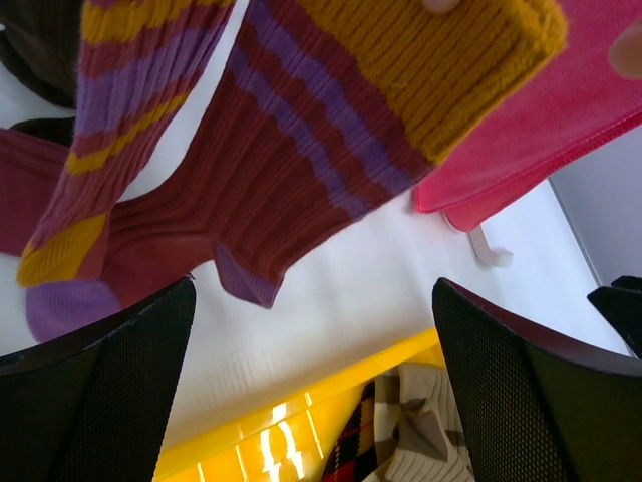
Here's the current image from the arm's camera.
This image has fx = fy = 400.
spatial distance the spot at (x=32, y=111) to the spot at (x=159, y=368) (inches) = 9.5
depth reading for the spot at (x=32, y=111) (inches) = 10.3
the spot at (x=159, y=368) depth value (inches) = 4.6
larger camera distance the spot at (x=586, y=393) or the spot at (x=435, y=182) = spot at (x=435, y=182)
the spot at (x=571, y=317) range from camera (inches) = 20.4
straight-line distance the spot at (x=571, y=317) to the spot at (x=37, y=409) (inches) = 23.4
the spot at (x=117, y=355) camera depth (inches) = 3.6
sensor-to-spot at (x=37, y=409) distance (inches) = 2.6
